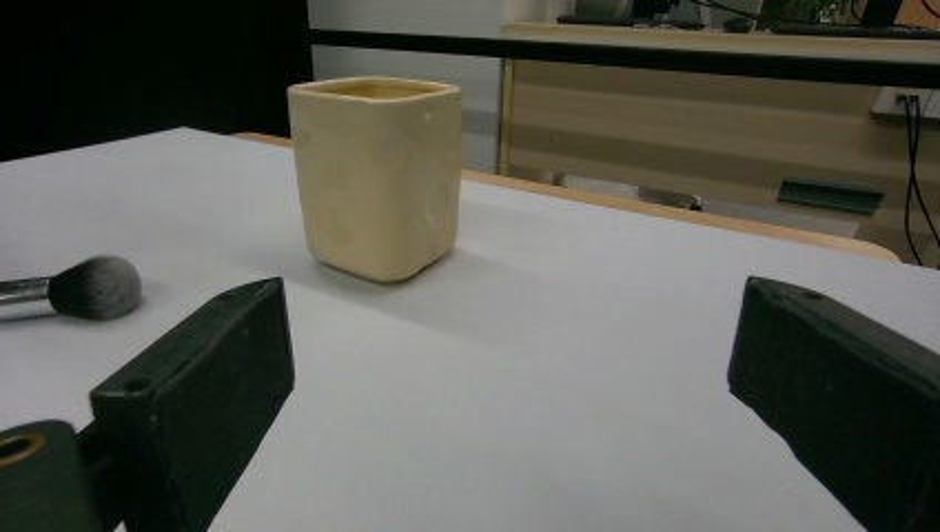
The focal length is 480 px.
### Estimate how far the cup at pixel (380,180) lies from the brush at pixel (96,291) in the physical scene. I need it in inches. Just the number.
6.2

